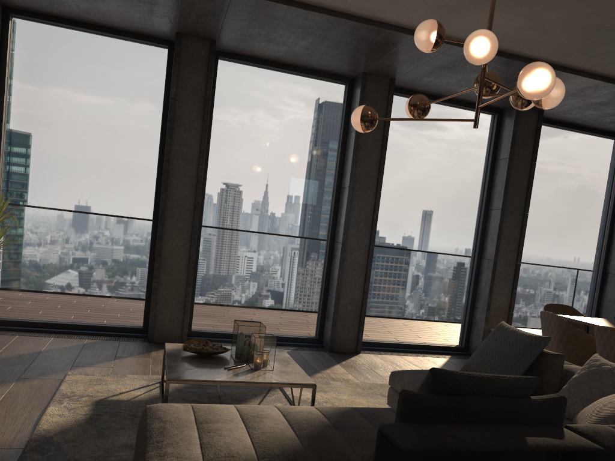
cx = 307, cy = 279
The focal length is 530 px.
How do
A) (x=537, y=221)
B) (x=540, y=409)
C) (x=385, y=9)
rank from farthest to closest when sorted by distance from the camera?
1. (x=537, y=221)
2. (x=385, y=9)
3. (x=540, y=409)

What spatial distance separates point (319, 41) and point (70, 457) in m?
3.97

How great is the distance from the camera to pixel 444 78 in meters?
5.48

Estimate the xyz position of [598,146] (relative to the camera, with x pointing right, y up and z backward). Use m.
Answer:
(3.75, 1.70, -6.83)

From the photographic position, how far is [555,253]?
683 cm

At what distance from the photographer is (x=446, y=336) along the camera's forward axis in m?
6.54

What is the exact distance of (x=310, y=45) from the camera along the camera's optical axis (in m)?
4.96

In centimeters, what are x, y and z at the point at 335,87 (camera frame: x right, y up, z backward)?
(31, 210, -581)

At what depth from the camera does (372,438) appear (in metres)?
2.38

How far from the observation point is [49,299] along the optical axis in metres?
5.27

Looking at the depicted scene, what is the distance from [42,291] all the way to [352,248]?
3.20 metres

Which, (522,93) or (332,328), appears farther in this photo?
(332,328)

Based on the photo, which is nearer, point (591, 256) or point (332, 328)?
point (332, 328)

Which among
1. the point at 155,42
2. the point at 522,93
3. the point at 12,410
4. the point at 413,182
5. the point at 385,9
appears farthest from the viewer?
the point at 413,182

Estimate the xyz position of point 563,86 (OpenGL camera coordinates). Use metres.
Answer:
(1.49, 1.12, -3.09)

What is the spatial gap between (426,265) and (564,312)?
1581 mm

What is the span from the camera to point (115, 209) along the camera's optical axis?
17.5 feet

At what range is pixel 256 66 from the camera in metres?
5.56

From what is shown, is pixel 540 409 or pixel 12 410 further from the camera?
pixel 12 410

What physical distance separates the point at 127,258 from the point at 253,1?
2740 millimetres

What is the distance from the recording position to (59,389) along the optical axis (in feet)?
11.8

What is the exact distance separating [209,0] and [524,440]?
3.94m

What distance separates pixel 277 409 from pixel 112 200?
3504 millimetres
